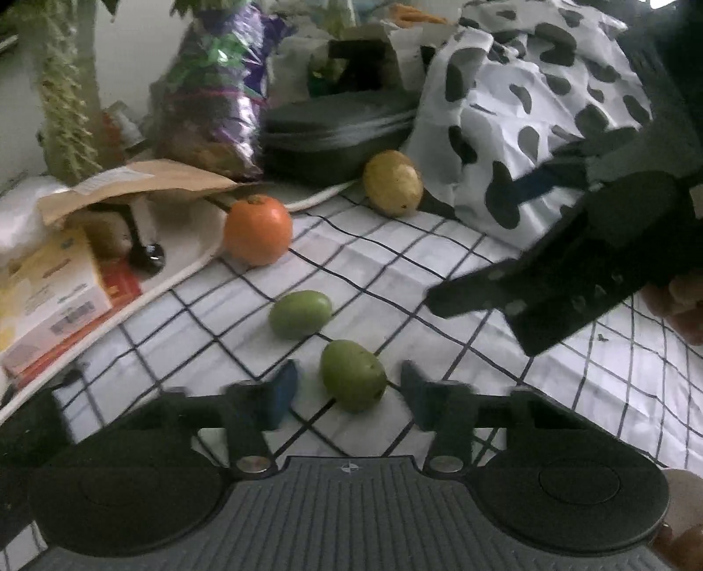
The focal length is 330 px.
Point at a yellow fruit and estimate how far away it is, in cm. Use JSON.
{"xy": [393, 182], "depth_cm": 26.6}
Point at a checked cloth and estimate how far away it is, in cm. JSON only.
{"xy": [440, 246], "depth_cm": 25.7}
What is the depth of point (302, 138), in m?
0.267
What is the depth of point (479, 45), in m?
0.283
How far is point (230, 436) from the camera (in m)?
0.070
